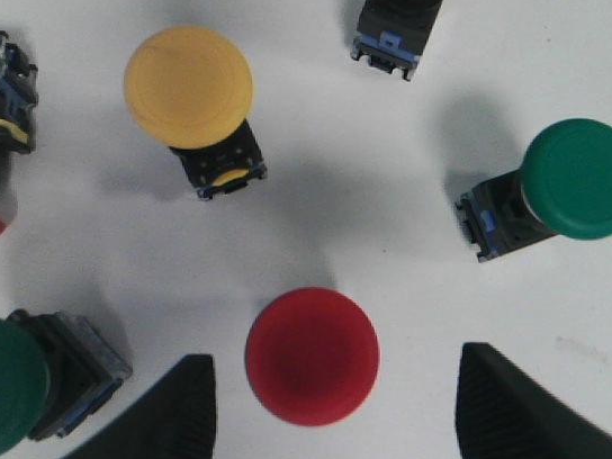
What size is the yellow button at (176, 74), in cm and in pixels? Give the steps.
Physical size: about 3.9 cm
Endpoints: (144, 42), (233, 131)
Size in the image = sqrt((233 - 144)^2 + (131 - 42)^2) = 126 px
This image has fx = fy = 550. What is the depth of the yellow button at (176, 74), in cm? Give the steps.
Depth = focal length * physical size / size in the image = 550 * 3.9 / 126 = 17.0 cm
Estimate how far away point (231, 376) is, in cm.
23.3
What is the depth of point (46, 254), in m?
0.235
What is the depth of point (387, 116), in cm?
25.4
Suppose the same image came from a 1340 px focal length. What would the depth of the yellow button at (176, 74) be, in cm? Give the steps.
Depth = focal length * physical size / size in the image = 1340 * 3.9 / 126 = 41.5 cm
